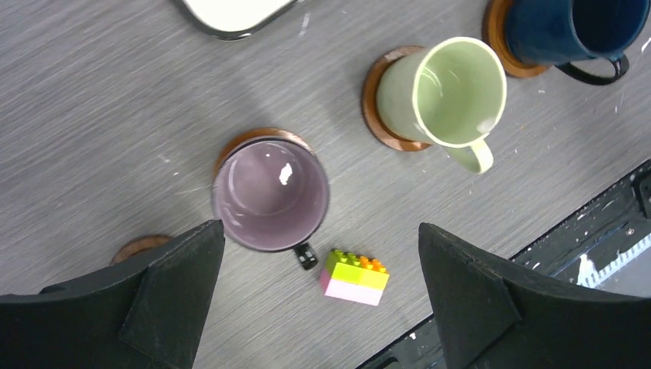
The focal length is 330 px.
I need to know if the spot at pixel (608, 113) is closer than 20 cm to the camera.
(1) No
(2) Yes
1

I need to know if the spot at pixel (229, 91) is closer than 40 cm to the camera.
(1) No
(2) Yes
2

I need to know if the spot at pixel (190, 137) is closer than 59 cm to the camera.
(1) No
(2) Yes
2

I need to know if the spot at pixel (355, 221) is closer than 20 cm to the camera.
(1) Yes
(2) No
2

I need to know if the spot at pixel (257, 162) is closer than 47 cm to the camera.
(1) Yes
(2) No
1

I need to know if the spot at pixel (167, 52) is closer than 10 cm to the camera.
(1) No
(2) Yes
1

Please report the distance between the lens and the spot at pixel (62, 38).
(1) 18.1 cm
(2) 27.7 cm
2

